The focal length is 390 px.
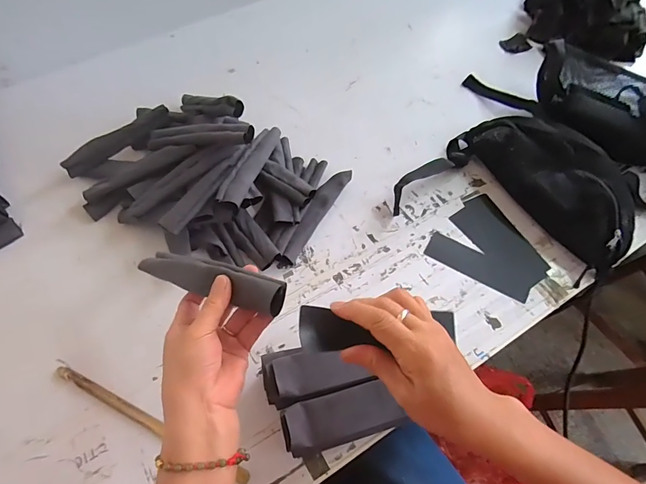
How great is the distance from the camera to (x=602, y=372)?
1.238 metres

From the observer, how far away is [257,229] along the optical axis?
0.560 meters

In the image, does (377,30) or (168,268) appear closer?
(168,268)

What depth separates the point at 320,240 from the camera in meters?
0.579

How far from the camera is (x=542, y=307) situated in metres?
0.547

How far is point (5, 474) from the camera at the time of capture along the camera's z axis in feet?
1.366

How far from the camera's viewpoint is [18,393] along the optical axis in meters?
0.457

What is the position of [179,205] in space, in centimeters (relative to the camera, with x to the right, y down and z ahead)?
(-19.7, -5.1, 52.1)

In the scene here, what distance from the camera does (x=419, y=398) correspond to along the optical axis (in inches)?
11.62

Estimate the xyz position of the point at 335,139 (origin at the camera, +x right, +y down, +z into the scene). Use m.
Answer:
(0.021, -0.183, 0.688)

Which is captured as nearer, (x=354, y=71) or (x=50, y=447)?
(x=50, y=447)

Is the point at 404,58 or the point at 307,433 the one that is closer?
the point at 307,433

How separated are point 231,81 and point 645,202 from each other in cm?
74.7

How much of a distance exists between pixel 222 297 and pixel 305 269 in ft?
0.721

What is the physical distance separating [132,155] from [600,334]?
1507 mm

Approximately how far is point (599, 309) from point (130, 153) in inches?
60.78

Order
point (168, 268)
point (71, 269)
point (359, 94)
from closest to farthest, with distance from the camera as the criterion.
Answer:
point (168, 268)
point (71, 269)
point (359, 94)

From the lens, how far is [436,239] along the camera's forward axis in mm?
594

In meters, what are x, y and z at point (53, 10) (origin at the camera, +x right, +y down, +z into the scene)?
(-0.569, -0.488, 0.789)

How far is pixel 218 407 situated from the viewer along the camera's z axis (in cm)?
30.6

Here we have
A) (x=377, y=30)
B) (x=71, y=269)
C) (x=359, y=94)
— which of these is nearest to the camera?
(x=71, y=269)

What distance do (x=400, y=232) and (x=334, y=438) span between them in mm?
303

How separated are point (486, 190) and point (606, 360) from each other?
1.014 m
